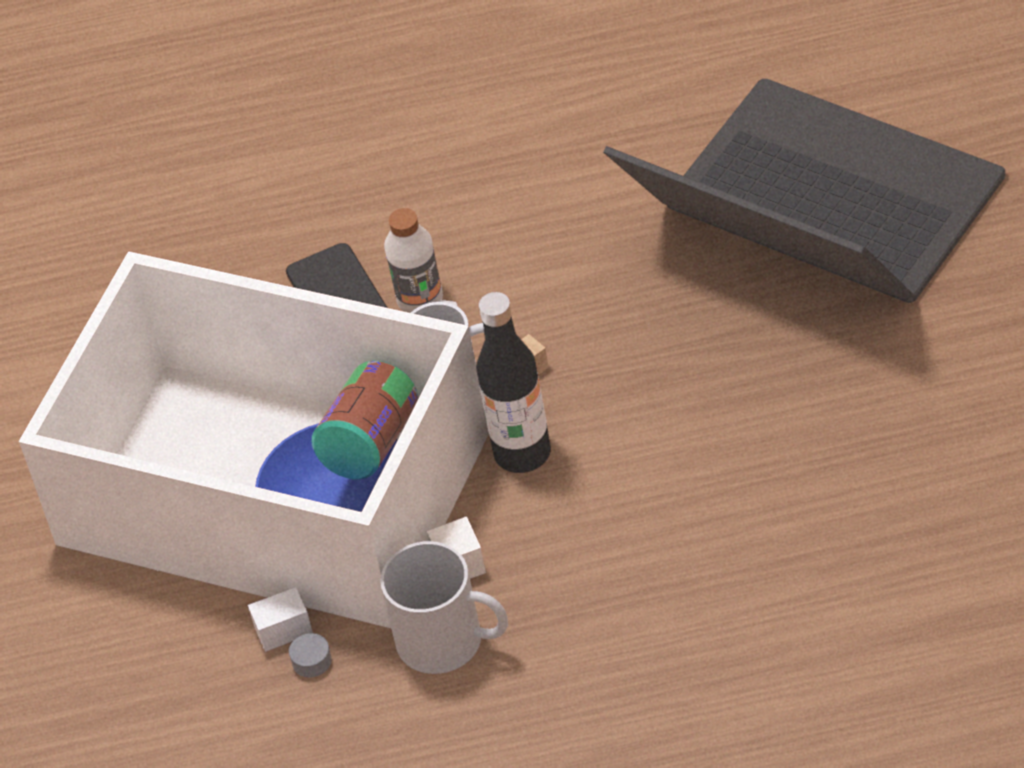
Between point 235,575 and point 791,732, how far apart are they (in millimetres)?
589

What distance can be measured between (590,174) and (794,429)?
1.412ft

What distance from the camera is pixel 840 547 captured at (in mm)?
3709

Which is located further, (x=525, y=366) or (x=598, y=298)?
(x=598, y=298)

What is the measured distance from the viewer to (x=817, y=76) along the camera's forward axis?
4126 millimetres

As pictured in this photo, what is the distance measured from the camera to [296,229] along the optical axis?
13.365 ft

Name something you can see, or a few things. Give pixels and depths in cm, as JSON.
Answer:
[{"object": "mug", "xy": [435, 607], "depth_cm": 359.3}, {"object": "laptop", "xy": [829, 188], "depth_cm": 400.1}]

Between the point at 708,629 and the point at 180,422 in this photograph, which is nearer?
the point at 708,629

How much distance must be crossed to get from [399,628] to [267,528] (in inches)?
6.43

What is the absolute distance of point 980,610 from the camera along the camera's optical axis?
3639 mm

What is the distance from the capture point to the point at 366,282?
400.0 centimetres

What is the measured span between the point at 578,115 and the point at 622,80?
69 millimetres

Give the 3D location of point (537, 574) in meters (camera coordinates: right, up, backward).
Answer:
(0.025, -0.191, -3.733)

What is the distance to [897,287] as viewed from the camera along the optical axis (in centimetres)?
384.0

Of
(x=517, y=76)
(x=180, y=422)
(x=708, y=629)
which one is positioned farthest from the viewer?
(x=517, y=76)

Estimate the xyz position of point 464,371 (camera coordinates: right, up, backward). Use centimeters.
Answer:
(-4.8, 1.3, -374.6)

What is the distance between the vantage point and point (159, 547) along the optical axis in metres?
3.759

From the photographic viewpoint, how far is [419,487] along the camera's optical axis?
145.41 inches
